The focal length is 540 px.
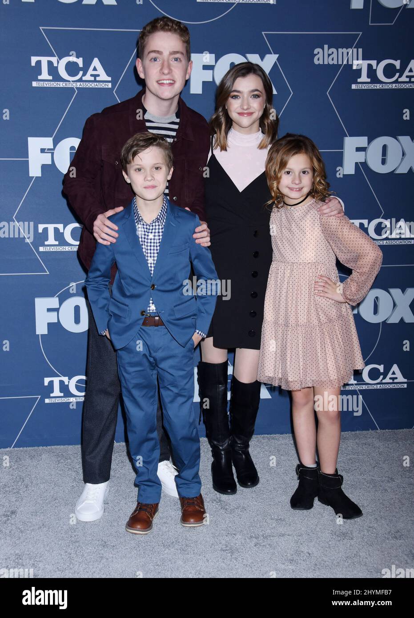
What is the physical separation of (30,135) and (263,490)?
1.94 meters

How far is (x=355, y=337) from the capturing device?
2.18 m

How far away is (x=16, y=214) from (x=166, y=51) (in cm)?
110

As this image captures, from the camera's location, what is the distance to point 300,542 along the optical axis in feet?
6.48

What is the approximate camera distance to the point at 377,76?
2.71 meters

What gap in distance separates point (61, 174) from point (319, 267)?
1.33m

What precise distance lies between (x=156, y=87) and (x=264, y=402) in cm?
170

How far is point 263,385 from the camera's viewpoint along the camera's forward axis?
2934 millimetres

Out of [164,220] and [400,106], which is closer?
[164,220]

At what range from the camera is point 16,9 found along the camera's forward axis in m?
2.44

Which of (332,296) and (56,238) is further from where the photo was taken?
(56,238)

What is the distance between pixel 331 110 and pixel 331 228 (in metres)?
0.96

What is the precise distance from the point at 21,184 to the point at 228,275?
3.68 ft

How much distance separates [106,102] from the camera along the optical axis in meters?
2.57

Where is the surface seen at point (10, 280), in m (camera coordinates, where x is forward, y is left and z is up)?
(2.65, 0.96, 0.14)

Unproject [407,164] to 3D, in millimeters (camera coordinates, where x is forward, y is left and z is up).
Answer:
(2803, -1037, 747)

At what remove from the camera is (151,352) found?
1.96 m

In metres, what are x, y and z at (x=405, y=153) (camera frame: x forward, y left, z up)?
(2.79, -1.02, 0.80)

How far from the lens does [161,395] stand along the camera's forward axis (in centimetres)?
204

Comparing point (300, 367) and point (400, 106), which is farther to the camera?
point (400, 106)

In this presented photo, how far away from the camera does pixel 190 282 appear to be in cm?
213
